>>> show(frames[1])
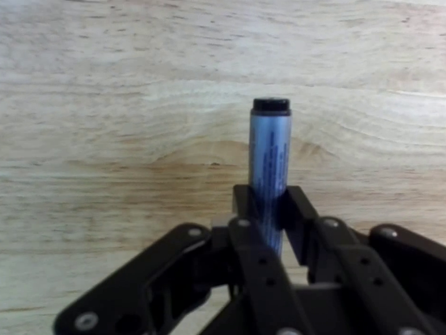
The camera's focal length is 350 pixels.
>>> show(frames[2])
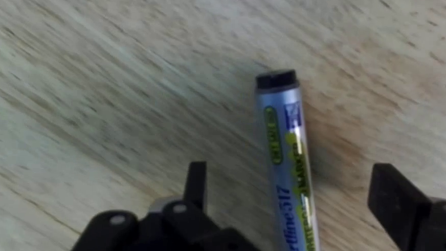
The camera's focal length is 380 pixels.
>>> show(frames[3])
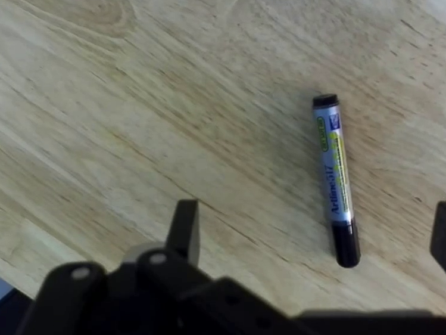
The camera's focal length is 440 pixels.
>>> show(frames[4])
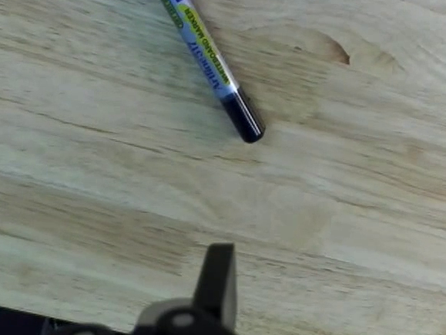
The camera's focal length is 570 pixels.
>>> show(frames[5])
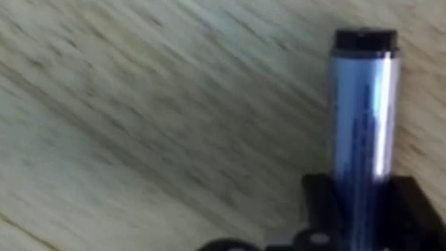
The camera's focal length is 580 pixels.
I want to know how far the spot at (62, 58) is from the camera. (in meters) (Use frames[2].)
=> 0.169 m
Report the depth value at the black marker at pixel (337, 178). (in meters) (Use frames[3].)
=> 0.299 m
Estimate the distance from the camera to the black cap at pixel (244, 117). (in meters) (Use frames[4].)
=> 0.396 m
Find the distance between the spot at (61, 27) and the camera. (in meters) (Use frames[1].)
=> 0.189 m
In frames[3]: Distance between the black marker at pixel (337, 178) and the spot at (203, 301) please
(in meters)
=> 0.225 m
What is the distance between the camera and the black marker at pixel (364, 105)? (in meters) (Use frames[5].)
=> 0.151 m
